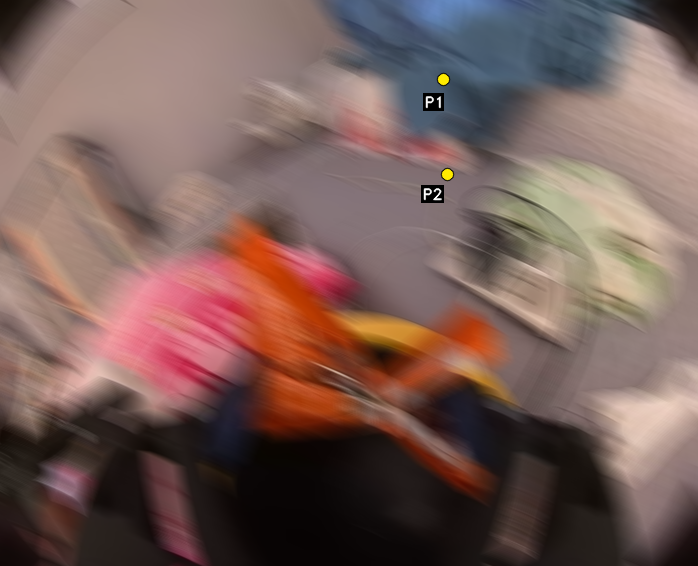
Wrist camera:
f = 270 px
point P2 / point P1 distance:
29.3 cm
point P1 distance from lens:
54.5 cm
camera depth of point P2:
63.5 cm
